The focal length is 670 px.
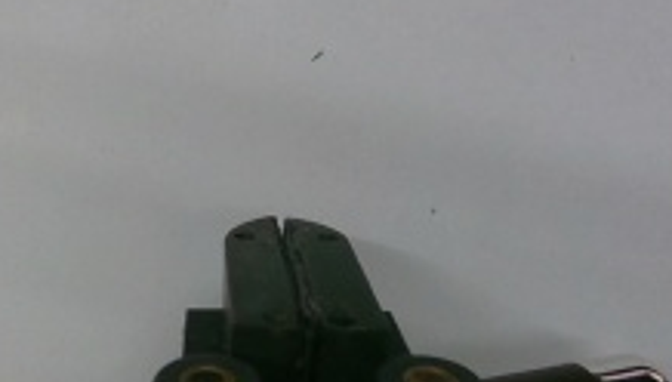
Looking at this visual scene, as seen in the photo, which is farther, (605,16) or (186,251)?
(605,16)

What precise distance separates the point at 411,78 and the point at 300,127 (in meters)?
0.025

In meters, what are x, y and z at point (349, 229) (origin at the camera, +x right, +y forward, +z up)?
(0.002, 0.124, -0.007)

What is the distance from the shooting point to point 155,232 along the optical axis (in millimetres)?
120

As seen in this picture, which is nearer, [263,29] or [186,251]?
[186,251]

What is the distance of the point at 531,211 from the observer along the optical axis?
0.424 ft

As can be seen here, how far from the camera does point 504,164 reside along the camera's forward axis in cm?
13.3

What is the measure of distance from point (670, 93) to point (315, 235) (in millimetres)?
87

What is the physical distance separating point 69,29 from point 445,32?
0.261ft

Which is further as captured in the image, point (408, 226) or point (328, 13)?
point (328, 13)

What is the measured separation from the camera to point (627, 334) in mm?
120

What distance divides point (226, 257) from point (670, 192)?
8.8cm

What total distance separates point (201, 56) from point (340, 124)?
1.28 inches

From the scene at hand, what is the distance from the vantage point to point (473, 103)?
0.456 feet

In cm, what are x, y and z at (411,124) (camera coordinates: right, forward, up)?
(1.4, 13.6, 1.3)

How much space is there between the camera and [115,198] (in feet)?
0.401

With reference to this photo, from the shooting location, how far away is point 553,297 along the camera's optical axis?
0.122 metres

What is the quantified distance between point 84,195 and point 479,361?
0.076 meters

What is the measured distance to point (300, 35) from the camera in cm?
14.4

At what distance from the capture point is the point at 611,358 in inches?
4.59

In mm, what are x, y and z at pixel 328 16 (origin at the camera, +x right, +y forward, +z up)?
(-2, 146, 37)
